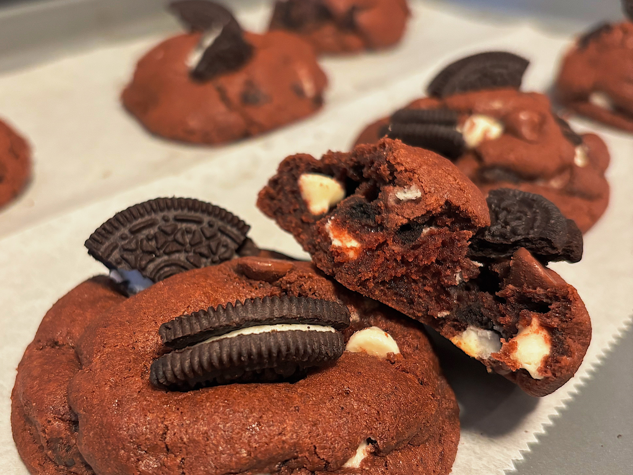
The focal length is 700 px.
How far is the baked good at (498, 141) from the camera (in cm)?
21.6
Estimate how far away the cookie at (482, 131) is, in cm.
21.6
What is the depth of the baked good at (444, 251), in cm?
16.0
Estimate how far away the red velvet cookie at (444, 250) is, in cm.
16.0
